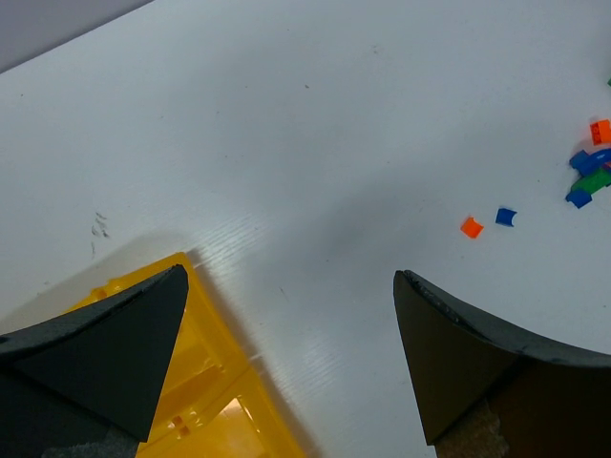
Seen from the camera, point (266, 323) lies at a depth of 14 in.
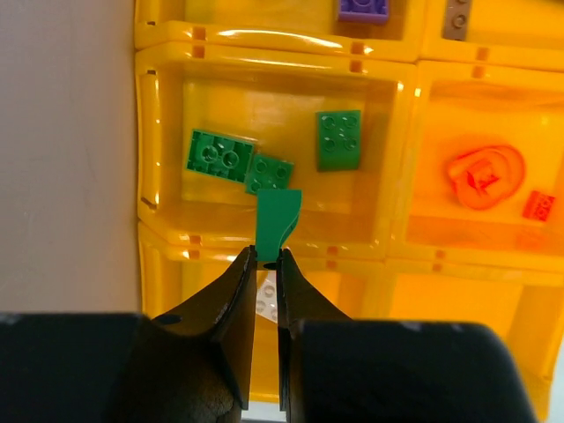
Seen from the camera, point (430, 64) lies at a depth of 8 in.
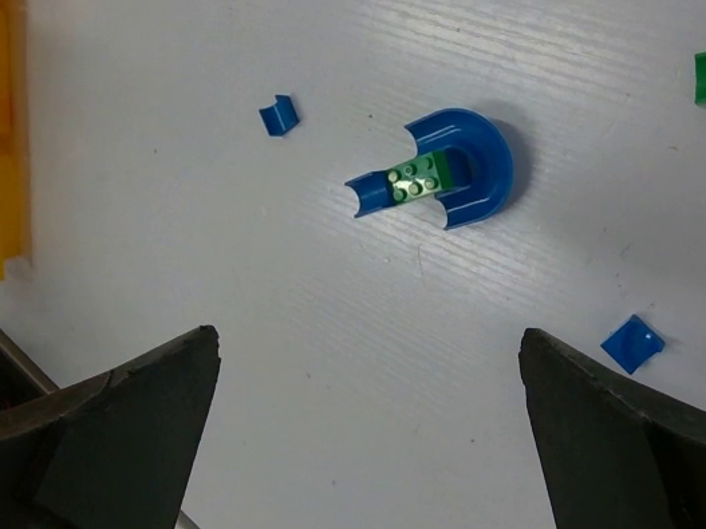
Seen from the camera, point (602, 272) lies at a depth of 8 in.
